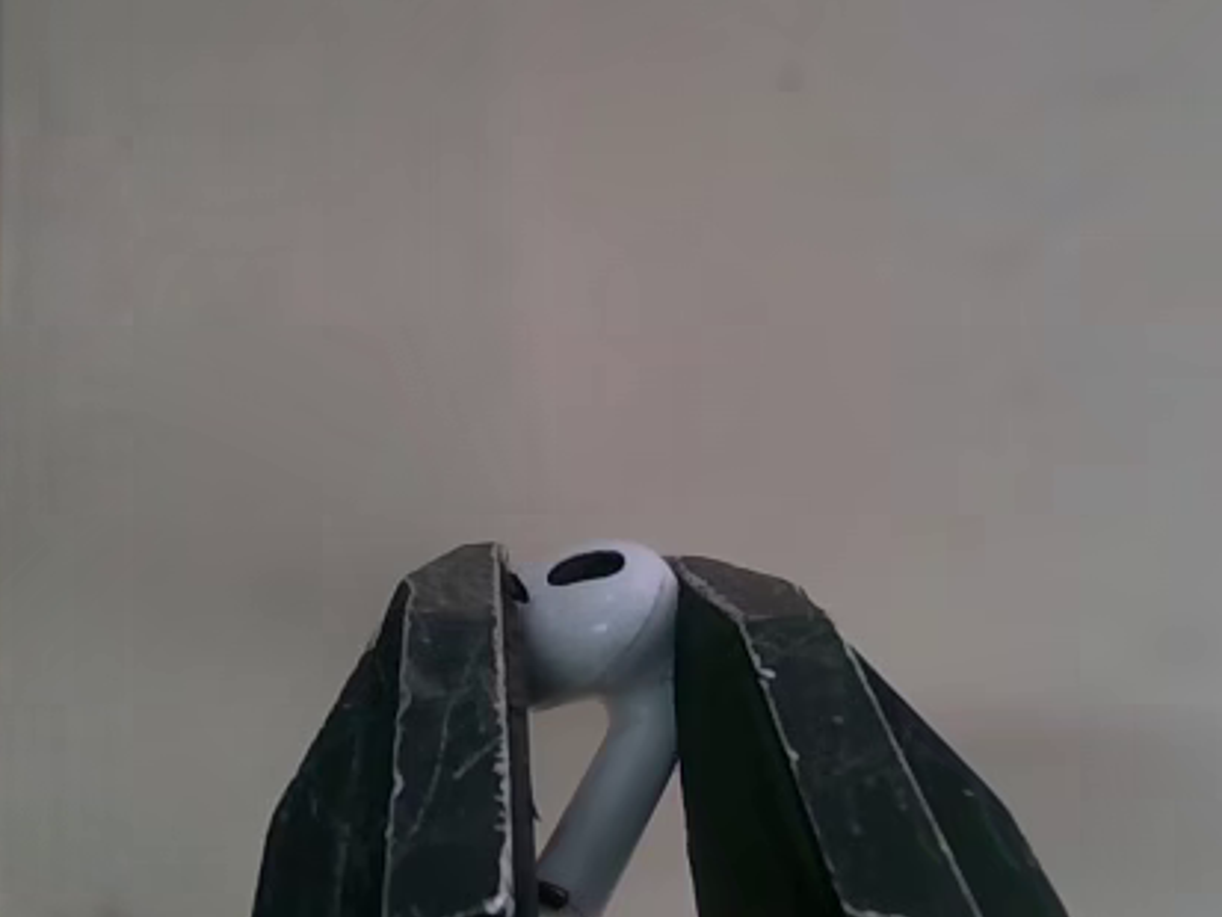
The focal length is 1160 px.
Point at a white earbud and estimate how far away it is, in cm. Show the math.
Position in the image: (602, 601)
Edge pixels: (595, 542), (616, 882)
Span in pixels = sqrt((616 - 595)^2 + (882 - 542)^2) = 341 px
Actual span ≈ 2.7 cm
Distance = focal length * actual span / span in pixels = 1160 * 2.7 / 341 = 9.2 cm
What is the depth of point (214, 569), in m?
0.100
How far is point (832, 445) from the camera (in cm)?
10.0
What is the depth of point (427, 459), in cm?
10.1
